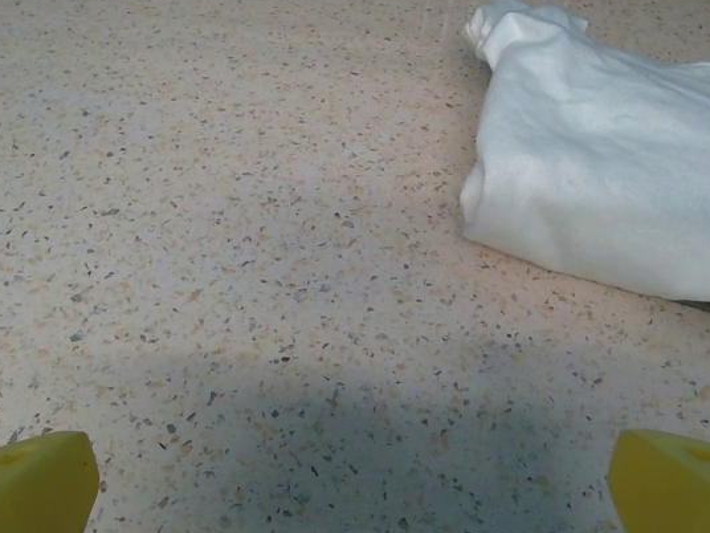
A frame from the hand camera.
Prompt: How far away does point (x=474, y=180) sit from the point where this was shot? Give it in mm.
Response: It's 199 mm away.

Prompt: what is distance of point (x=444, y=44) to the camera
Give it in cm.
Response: It's roughly 32.5 cm from the lens.

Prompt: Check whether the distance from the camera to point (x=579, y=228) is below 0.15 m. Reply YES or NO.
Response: NO

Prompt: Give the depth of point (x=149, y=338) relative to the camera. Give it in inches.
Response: It's about 7.2 in away.

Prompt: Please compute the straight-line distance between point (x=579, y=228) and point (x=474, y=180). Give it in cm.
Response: Around 4.2 cm, point to point.

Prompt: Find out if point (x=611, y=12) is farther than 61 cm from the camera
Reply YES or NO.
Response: NO

